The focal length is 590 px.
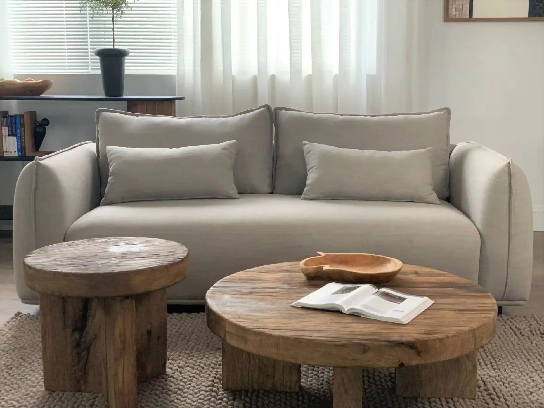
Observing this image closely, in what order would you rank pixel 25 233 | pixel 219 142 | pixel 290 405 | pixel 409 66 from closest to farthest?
pixel 290 405, pixel 25 233, pixel 219 142, pixel 409 66

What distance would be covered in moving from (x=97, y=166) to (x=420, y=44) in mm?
2235

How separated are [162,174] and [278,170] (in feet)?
1.95

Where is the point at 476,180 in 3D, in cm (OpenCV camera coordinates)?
(86, -10, 248)

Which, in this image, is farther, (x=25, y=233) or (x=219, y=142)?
(x=219, y=142)

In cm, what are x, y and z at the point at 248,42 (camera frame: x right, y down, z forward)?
(-16, -105, 383)

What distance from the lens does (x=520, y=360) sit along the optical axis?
2.01 m

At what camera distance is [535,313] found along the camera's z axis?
97.8 inches

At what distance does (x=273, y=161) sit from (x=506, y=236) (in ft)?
3.87

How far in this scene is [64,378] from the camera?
69.6 inches

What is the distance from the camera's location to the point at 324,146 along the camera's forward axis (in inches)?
110

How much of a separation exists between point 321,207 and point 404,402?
3.26 feet

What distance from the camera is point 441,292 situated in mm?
1648

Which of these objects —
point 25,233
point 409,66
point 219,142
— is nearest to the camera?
point 25,233

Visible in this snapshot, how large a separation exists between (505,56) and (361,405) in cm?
314

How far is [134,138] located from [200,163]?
0.40 metres

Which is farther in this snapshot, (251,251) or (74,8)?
(74,8)

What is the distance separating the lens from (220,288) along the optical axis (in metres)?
1.67

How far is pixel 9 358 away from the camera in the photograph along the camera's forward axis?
2041 mm

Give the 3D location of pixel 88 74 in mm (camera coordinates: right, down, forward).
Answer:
(-1244, -878, 4008)

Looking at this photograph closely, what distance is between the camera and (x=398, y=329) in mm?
1375

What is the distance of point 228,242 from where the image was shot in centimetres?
234

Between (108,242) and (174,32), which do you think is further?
(174,32)
